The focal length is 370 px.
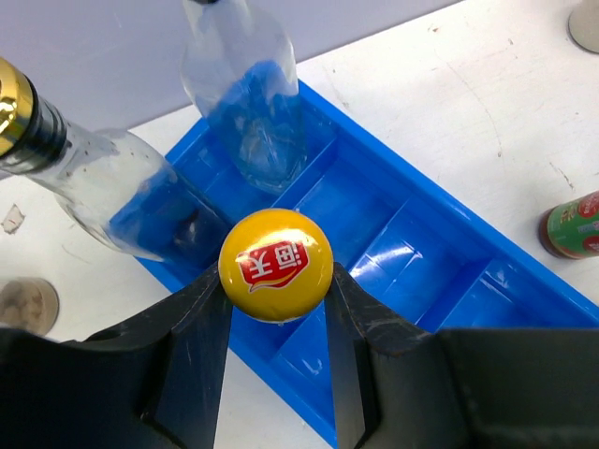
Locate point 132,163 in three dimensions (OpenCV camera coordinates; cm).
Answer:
(-7.5, -3.0, 17.2)

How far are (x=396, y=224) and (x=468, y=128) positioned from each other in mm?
131

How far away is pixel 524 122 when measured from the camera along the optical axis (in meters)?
0.377

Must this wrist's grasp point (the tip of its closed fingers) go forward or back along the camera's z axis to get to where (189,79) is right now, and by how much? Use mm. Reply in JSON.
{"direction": "forward", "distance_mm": 49}

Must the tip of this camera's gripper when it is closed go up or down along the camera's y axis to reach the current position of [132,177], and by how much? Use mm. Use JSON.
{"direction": "up", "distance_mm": 41}

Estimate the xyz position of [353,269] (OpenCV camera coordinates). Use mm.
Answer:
(58, 40, 351)

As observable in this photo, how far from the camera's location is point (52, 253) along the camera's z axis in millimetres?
387

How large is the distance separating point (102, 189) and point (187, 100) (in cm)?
27.4

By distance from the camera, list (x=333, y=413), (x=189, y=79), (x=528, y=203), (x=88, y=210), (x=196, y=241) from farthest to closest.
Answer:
(x=528, y=203)
(x=196, y=241)
(x=189, y=79)
(x=88, y=210)
(x=333, y=413)

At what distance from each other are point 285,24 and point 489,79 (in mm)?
223

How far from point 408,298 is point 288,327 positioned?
0.291 meters

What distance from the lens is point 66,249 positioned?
38.6cm

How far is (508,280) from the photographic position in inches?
12.05

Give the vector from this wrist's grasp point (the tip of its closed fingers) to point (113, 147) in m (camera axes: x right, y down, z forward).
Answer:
(-0.076, -0.054, 0.018)

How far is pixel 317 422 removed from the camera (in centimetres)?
2.9

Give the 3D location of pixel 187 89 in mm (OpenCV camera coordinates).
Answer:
(-59, -78, 206)

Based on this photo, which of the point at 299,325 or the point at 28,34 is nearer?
the point at 299,325

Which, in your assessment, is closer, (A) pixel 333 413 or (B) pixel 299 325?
(A) pixel 333 413

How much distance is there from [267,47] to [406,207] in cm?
20.2

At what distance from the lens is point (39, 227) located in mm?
393

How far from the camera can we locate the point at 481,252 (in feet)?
0.980

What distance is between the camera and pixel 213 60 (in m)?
0.183

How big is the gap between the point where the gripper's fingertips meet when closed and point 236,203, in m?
0.239

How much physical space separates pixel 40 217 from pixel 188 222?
26.8cm

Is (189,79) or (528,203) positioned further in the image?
(528,203)

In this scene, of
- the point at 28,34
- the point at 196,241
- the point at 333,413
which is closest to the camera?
the point at 333,413

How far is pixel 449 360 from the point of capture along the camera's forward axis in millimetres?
33
